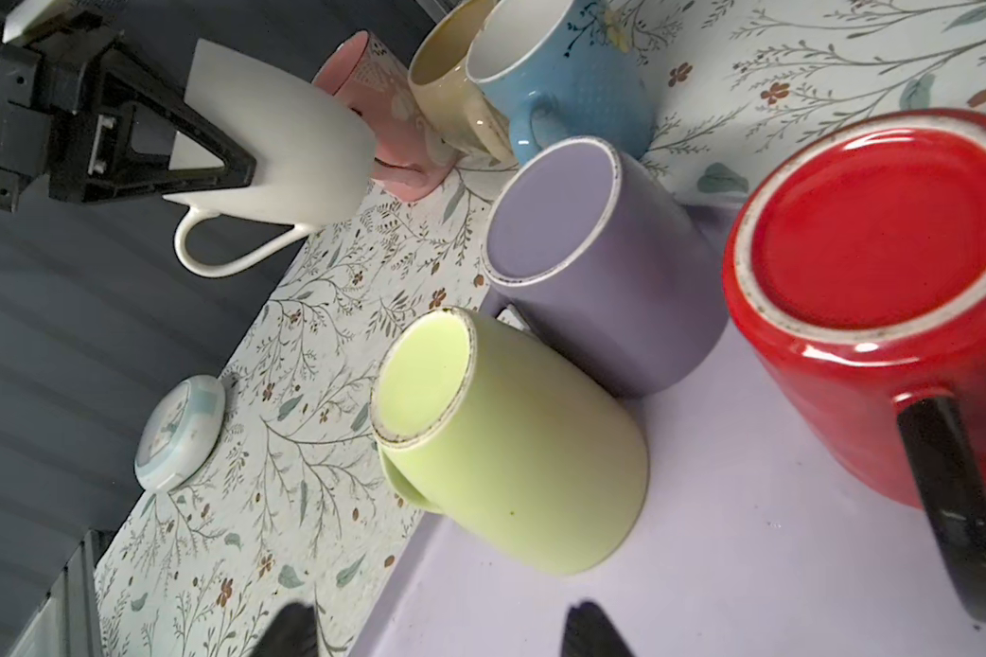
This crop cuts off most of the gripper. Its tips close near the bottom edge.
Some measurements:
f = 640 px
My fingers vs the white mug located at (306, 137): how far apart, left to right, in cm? 6.6 left
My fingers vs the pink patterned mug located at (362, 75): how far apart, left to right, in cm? 5.3 left
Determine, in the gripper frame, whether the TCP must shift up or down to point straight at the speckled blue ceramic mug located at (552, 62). up
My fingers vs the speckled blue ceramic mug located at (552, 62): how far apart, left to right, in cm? 6.2 right
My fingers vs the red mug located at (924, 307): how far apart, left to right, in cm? 11.7 right
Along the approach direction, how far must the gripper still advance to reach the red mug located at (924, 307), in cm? 6.9
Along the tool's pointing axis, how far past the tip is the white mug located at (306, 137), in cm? 26.6
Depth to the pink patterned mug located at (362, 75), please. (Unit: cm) 48.7
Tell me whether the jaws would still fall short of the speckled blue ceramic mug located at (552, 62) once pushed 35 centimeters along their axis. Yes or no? no
